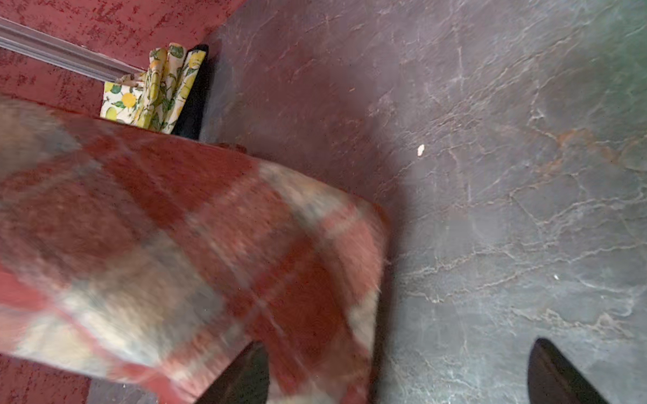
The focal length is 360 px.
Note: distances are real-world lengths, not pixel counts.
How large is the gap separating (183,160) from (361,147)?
0.410 feet

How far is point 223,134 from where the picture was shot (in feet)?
1.617

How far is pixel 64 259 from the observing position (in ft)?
0.622

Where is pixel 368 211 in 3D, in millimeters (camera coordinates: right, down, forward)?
(32, 5, 247)

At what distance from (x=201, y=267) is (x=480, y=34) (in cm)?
21.0

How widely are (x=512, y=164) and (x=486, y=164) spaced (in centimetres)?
1.5

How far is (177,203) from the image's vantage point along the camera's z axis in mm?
220

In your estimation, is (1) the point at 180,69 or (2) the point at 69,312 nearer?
(2) the point at 69,312

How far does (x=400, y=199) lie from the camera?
9.77 inches

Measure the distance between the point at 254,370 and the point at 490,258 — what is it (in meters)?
0.143

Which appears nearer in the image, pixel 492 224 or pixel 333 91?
pixel 492 224

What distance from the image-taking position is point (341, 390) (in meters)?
0.224

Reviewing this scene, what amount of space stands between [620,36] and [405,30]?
0.501 feet

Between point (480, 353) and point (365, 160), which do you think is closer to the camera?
point (480, 353)

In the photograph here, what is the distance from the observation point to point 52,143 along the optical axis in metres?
0.207

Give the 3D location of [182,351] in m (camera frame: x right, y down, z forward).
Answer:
(-0.063, 0.064, 0.197)

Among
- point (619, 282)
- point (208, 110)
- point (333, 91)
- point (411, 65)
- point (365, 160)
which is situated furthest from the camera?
point (208, 110)

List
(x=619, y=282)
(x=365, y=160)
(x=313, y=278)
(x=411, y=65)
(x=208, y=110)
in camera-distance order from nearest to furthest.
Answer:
(x=619, y=282)
(x=313, y=278)
(x=411, y=65)
(x=365, y=160)
(x=208, y=110)

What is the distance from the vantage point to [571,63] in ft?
0.548

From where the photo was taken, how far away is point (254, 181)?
0.793 ft

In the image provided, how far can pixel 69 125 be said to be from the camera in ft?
0.706

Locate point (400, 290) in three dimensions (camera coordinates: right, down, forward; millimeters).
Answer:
(52, 53, 238)

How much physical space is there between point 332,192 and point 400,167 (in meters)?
0.050
